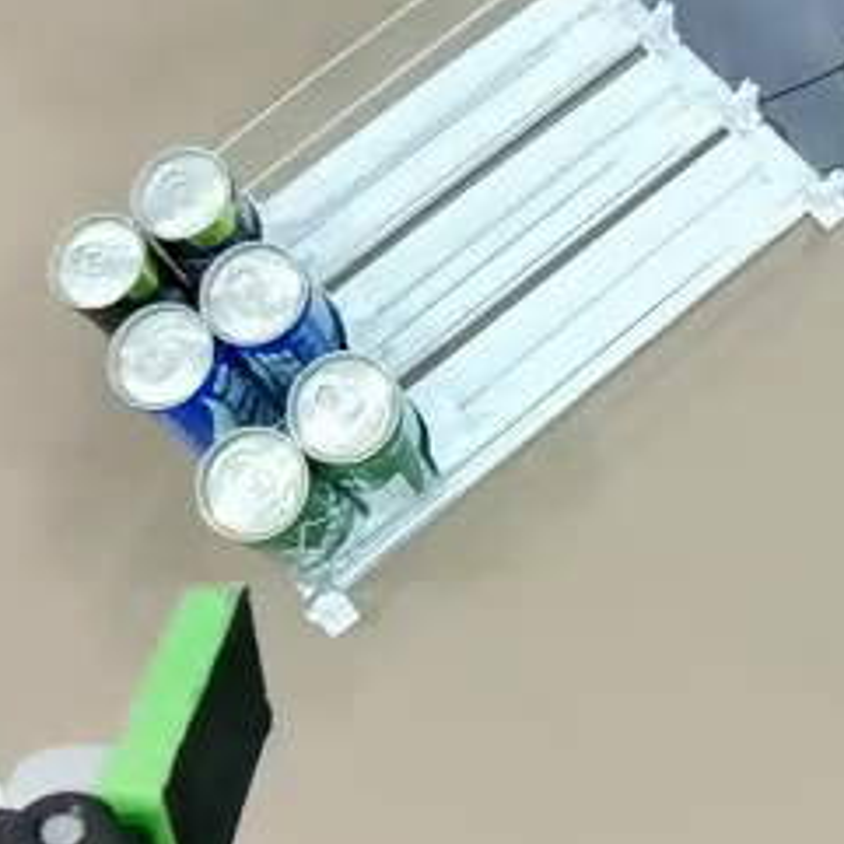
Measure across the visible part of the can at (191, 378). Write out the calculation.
Physical span ≈ 4.4 cm
Endpoints: (153, 413), (223, 349)
Apparent span = √((223 − 153)² + (413 − 349)²) = 95 px
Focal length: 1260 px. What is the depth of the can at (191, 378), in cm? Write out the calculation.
Distance from the camera = focal length × physical span / apparent span = 1260 × 4.4 / 95 = 58.4 cm
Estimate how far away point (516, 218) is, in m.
0.729
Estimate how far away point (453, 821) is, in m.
0.616
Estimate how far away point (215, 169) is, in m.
0.618
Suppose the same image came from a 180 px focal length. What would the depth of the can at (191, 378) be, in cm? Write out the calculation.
Distance from the camera = focal length × physical span / apparent span = 180 × 4.4 / 95 = 8.3 cm
